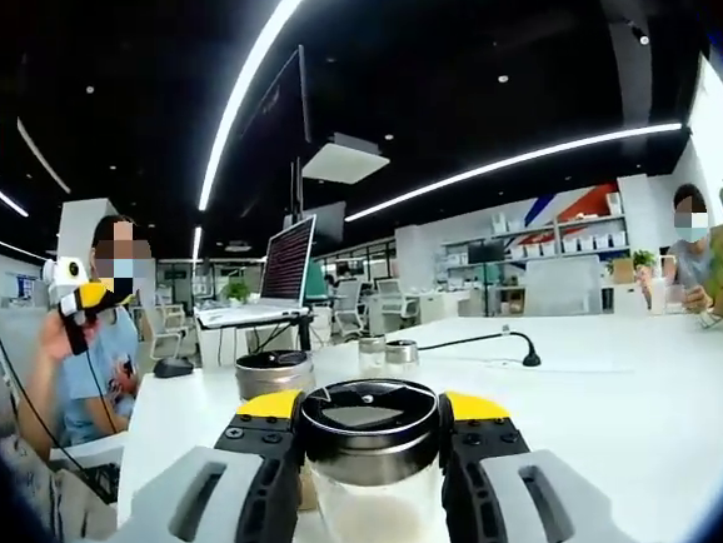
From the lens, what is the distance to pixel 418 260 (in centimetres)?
565.4

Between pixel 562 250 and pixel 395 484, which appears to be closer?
pixel 395 484

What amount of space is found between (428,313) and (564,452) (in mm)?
3477

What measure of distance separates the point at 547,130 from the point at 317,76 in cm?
319.0

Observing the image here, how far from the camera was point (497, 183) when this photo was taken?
4.492m

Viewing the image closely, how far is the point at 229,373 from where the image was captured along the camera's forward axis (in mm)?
492

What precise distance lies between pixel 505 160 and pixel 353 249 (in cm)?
374.5

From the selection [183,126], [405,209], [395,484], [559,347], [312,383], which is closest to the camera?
[395,484]

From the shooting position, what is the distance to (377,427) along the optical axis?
7.9 cm

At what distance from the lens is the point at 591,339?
0.436 meters

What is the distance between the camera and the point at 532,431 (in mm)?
198

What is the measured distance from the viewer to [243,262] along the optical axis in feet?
17.983

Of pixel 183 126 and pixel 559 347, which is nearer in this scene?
pixel 559 347

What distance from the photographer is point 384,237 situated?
584.0cm

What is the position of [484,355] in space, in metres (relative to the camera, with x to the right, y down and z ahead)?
(0.266, 0.183, 0.507)

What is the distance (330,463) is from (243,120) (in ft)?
11.255

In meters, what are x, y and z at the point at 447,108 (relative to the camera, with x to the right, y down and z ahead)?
(1.023, -2.016, 2.667)

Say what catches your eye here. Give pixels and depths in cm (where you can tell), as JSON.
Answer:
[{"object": "stand", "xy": [304, 334], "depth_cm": 82.8}, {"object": "black cable", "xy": [477, 338]}, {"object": "white table", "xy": [628, 389]}, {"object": "wider steel-lidded jar", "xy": [275, 374], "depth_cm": 14.8}]
